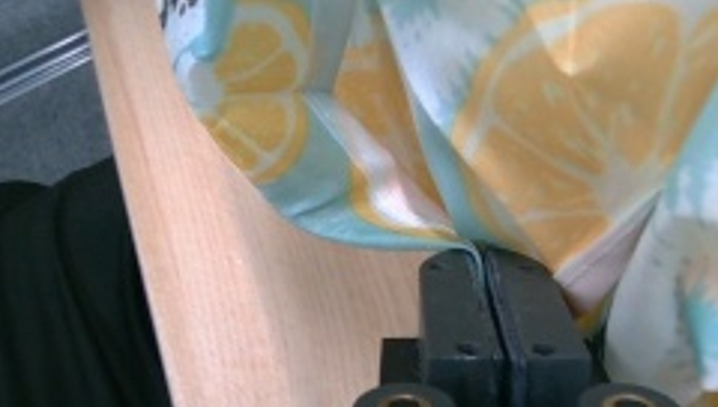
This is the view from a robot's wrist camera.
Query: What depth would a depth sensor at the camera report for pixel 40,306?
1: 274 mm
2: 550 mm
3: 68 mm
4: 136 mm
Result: 1
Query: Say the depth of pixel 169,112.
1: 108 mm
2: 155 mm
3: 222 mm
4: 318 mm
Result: 3
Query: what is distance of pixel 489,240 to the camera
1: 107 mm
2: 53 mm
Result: 1
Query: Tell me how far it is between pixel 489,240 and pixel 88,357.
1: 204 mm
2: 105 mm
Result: 1
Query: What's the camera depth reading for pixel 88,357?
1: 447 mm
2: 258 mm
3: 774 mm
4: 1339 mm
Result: 2
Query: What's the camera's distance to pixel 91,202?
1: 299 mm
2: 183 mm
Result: 1
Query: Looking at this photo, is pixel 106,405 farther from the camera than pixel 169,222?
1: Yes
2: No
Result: 1
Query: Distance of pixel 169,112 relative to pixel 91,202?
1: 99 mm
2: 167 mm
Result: 1
